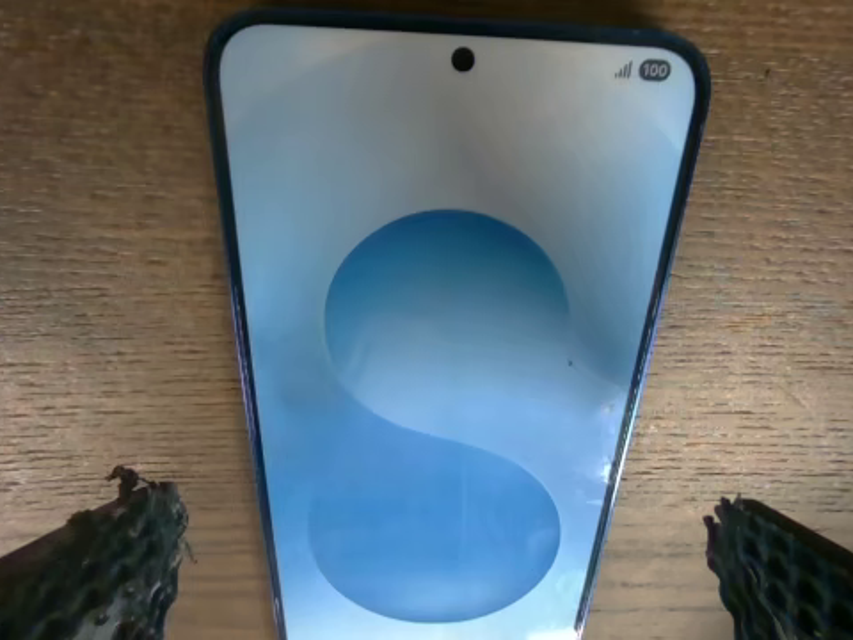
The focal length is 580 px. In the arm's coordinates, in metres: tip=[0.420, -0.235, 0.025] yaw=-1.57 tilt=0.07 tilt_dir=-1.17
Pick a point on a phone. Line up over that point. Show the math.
Phone: at (455, 157)
Where the gripper would land: (447, 435)
Error right in the picture ≈ 0.001 m
Error up in the picture ≈ 0.055 m
Picture right, in the arm's axes = (cos(yaw), sin(yaw)) = (cos(-1.57), sin(-1.57)) = (0.001, -1.000)
Picture up, in the arm's axes = (-sin(yaw), cos(yaw)) = (1.000, 0.001)
Move = error right * picture right + error up * picture up = 0.001 * (0.001, -1.000) + 0.055 * (1.000, 0.001) = (0.055, -0.001) m
New position = tip + move = (0.420, -0.235) + (0.055, -0.001) = (0.475, -0.236) m
Distance to move = sqrt(0.055^2 + (-0.001)^2) = 0.055 m
Lined up before the move (within 0.02 m)? 0.055 >= 0.02, so no
